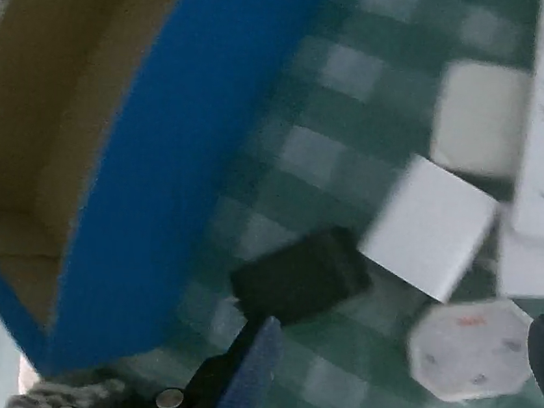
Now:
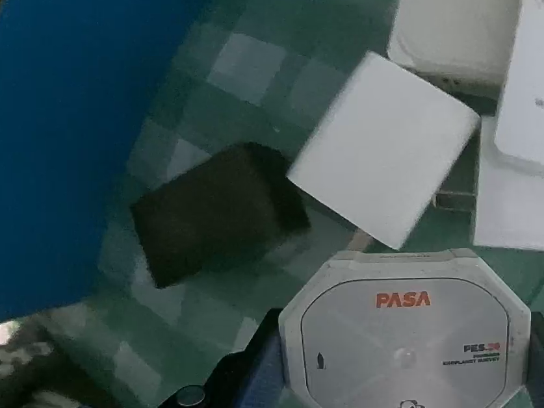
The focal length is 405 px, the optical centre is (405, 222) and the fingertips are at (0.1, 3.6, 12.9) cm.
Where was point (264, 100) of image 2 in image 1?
[328, 185]
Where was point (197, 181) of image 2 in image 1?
[296, 254]
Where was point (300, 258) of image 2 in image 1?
[366, 309]
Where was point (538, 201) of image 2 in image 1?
out of view
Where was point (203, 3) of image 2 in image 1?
[266, 97]
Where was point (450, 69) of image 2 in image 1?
[476, 166]
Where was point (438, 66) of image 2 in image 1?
[467, 163]
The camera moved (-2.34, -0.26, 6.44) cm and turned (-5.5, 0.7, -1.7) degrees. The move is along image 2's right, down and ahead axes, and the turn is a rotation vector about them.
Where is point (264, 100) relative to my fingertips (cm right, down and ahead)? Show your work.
In image 1: (328, 185)
Lens distortion: too large to triangulate
Depth ~ 19.1 cm
Right of the camera ~ -7.2 cm
Down from the camera ~ -6.2 cm
From the fingertips = (right, down, depth) - fingertips = (-7.2, -6.2, 19.1) - (0.1, 3.6, 12.9) = (-7.3, -9.8, 6.2) cm
If I closed now, would that point be between the fingertips? no
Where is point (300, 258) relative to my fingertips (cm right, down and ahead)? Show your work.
In image 1: (366, 309)
Lens distortion: too large to triangulate
Depth ~ 19.5 cm
Right of the camera ~ -5.2 cm
Down from the camera ~ 1.8 cm
From the fingertips = (right, down, depth) - fingertips = (-5.2, 1.8, 19.5) - (0.1, 3.6, 12.9) = (-5.3, -1.8, 6.6) cm
If I closed now, would that point be between the fingertips? no
